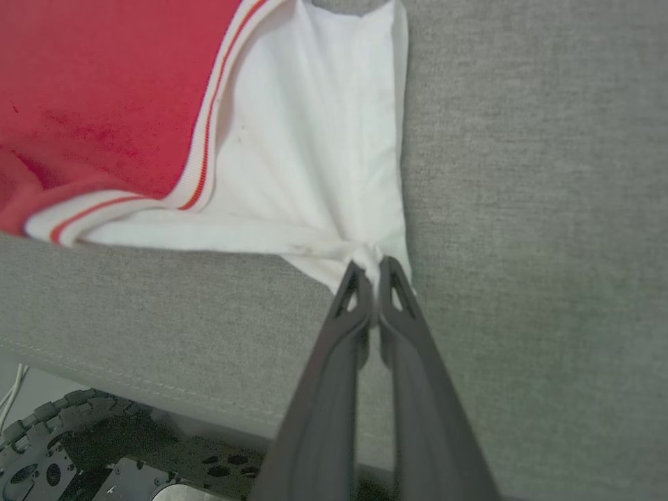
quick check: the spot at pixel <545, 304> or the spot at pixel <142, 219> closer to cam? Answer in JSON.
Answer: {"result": "spot at pixel <545, 304>"}
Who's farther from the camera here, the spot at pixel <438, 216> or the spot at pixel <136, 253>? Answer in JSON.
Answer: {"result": "spot at pixel <136, 253>"}
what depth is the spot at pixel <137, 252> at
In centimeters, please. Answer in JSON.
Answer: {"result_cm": 16.6}
